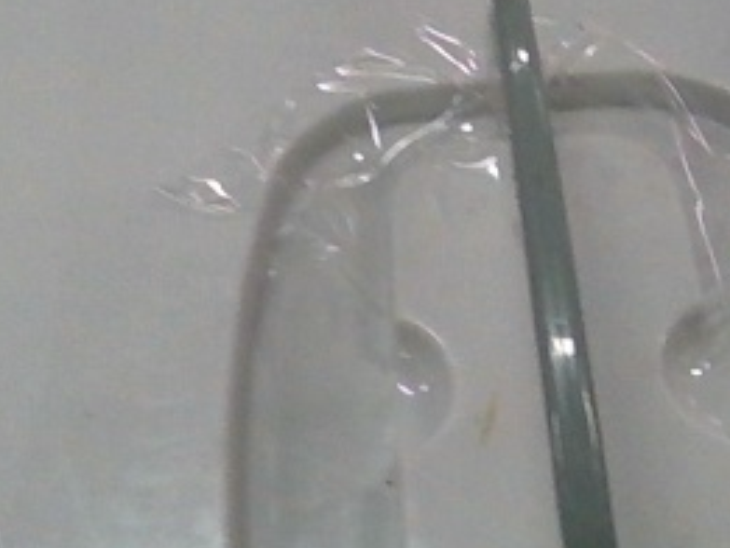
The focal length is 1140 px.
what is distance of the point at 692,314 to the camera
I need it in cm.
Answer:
17.4
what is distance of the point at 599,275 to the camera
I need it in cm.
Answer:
17.9
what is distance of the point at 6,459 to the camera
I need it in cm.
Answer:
16.9
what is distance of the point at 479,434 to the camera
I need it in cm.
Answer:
16.4
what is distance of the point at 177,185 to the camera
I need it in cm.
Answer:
19.8
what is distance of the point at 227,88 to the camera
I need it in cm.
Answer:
21.0
